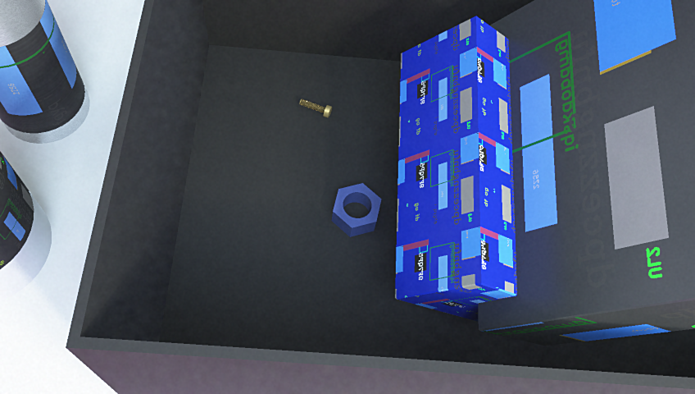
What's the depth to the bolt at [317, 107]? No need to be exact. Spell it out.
Fifty-six centimetres.

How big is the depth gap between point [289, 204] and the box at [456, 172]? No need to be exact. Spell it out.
Twelve centimetres.

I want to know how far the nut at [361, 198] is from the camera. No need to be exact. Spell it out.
Fifty-two centimetres.

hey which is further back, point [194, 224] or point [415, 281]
Point [194, 224].

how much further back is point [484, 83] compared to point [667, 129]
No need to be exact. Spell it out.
Seven centimetres.

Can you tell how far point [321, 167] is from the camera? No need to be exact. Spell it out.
Fifty-four centimetres.

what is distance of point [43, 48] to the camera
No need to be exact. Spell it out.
Forty-six centimetres.

